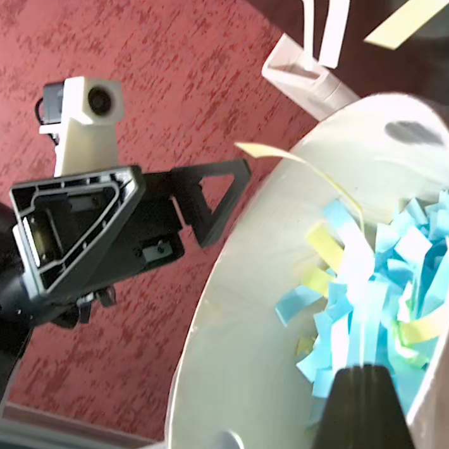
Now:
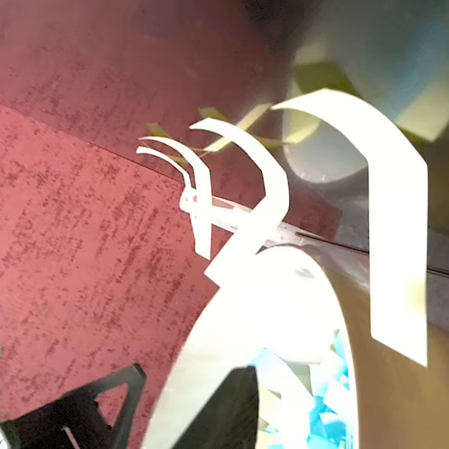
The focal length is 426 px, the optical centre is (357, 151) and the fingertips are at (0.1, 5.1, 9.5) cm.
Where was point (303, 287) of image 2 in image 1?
[389, 146]
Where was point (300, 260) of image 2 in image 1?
[407, 109]
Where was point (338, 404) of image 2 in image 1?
[412, 250]
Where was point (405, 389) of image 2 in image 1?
out of view
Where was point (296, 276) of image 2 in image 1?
[386, 134]
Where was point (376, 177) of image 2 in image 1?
out of view
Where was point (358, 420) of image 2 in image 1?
out of view
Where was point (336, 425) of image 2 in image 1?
[401, 272]
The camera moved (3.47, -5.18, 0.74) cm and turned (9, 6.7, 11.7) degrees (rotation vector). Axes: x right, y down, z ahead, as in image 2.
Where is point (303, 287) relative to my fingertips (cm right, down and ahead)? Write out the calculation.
Same point in image 1: (389, 146)
Lens distortion: small, but non-square pixels can throw off triangulation
Estimated depth ~ 35.0 cm
Right of the camera ~ -4.4 cm
Down from the camera ~ 10.4 cm
From the fingertips = (right, down, depth) - fingertips = (-4.4, 10.4, 35.0) - (0.1, 5.1, 9.5) = (-4.5, 5.3, 25.5) cm
Is that point where the fingertips would close? no
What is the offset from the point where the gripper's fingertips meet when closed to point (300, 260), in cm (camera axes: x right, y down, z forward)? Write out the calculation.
Same point in image 1: (407, 109)
Lens distortion: small, but non-square pixels can throw off triangulation
Estimated depth ~ 29.8 cm
Right of the camera ~ -4.0 cm
Down from the camera ~ 7.1 cm
From the fingertips = (right, down, depth) - fingertips = (-4.0, 7.1, 29.8) - (0.1, 5.1, 9.5) = (-4.1, 2.0, 20.3) cm
Is that point where the fingertips would close? no
